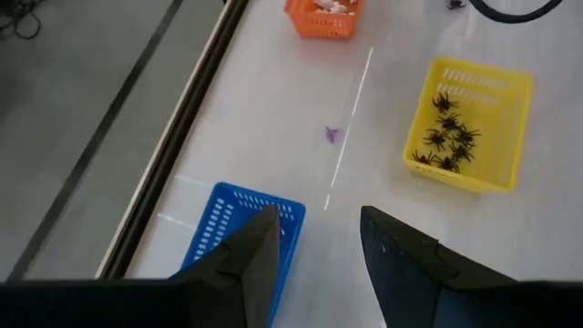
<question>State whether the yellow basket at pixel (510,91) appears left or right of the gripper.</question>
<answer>Should be right.</answer>
